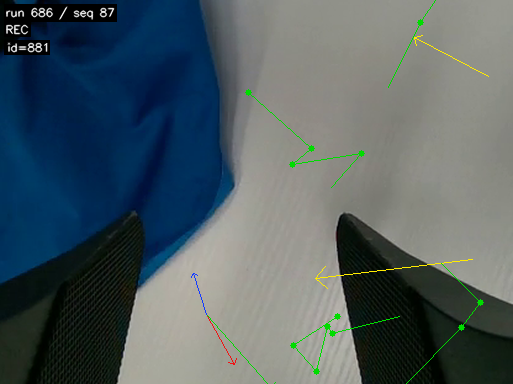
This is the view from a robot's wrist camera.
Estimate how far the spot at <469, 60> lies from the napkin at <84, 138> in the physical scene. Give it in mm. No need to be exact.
I get 250mm.
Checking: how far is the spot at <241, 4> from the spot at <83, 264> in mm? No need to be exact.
They're about 261mm apart.
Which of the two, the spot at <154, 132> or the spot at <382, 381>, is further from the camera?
The farther one is the spot at <154, 132>.
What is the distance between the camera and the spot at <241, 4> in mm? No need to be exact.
Approximately 317mm.
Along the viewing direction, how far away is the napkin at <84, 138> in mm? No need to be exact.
Somewhere near 332mm.
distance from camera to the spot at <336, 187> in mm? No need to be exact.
Roughly 298mm from the viewpoint.
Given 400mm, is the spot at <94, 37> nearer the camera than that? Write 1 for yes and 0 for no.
1
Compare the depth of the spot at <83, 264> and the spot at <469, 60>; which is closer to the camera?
Going with the spot at <83, 264>.
